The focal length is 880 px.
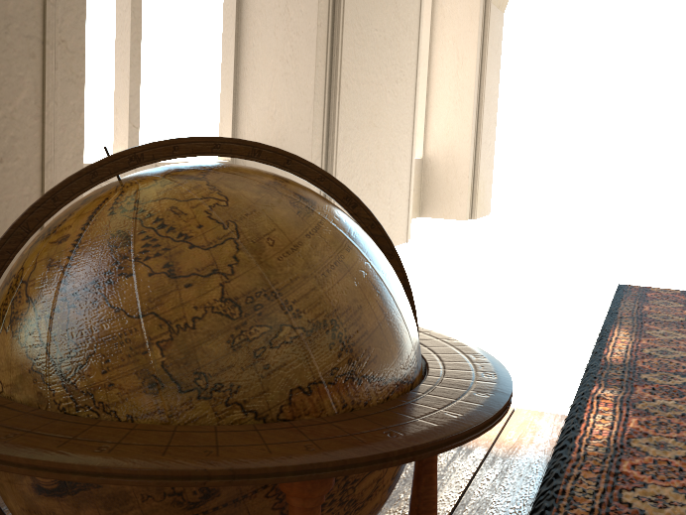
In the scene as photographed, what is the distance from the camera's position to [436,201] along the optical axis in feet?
55.5

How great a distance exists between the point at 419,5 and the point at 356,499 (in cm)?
1135

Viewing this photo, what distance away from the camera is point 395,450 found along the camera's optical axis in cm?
136

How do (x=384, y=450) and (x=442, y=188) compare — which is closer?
(x=384, y=450)

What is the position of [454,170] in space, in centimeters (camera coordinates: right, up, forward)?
(213, 167, 1674)

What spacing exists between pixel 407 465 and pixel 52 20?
327cm

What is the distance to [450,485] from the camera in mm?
3773

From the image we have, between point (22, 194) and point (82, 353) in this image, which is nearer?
point (82, 353)

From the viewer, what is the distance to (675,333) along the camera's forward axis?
7.03m

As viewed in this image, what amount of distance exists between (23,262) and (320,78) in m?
7.88

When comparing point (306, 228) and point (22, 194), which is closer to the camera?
point (306, 228)

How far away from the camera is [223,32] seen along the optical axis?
9.38m

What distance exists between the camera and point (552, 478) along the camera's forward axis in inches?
151

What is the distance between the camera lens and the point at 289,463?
4.22 feet

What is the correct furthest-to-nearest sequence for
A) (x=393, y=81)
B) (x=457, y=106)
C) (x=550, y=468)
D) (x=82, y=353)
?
(x=457, y=106), (x=393, y=81), (x=550, y=468), (x=82, y=353)

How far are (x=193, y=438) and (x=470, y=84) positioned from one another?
15.7 metres

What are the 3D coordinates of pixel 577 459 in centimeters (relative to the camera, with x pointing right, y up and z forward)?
(109, -94, 408)

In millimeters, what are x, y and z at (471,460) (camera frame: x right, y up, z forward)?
(596, -942, 4078)

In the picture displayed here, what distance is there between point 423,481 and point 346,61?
8057 millimetres

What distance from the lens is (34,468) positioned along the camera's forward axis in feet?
4.18

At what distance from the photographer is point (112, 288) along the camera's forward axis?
1.49 meters

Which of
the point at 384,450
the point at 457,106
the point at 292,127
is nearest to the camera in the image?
the point at 384,450

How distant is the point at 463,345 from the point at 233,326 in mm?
764
